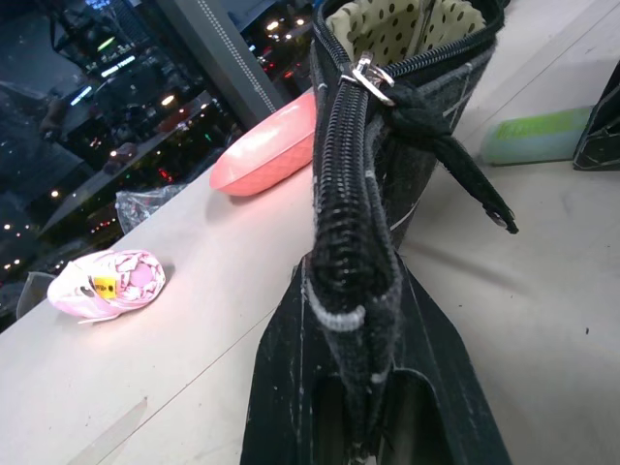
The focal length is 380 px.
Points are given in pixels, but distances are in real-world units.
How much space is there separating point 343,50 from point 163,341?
24.5 cm

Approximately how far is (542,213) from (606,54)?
0.478 feet

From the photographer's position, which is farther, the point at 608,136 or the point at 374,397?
the point at 608,136

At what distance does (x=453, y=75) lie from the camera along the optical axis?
10.1cm

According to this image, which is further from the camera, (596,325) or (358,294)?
(596,325)

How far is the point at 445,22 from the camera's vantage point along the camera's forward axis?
13.7cm

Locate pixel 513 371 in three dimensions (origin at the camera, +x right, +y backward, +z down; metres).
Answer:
(0.066, -0.122, 0.043)

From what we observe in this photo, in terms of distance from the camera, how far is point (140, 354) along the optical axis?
27.9 cm

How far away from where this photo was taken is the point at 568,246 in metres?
0.14

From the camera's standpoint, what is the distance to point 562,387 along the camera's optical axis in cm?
11.1

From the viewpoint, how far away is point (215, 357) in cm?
22.3

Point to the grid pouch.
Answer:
(387, 145)

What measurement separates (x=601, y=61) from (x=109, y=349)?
16.00 inches

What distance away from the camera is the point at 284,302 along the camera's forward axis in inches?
2.87

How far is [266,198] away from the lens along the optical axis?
14.96 inches

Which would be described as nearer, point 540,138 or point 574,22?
point 540,138

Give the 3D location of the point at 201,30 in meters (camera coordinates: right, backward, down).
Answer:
(-0.197, -0.692, -0.379)

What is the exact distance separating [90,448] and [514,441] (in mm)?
231
